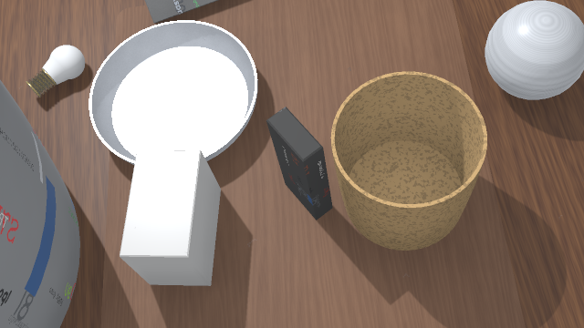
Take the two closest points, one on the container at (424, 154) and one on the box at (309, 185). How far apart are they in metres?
0.004 m.
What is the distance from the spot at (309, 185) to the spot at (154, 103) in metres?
0.140 m.
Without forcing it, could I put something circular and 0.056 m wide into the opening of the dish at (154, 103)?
Yes.
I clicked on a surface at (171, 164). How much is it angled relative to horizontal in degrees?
0 deg.
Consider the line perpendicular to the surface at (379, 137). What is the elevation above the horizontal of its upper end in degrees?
4 deg.
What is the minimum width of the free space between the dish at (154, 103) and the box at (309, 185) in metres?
0.037 m.
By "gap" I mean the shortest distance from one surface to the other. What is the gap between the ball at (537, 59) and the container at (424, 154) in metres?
0.045 m.
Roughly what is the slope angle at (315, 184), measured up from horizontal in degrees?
90 deg.
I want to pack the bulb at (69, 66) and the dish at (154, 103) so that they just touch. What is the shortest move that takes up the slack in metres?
0.020 m.
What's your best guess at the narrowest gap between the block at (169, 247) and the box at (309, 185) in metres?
0.039 m.
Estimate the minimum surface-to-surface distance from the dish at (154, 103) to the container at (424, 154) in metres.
0.064 m.
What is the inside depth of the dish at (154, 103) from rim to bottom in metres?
0.017 m.
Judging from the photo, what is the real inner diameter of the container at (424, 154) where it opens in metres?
0.071 m.
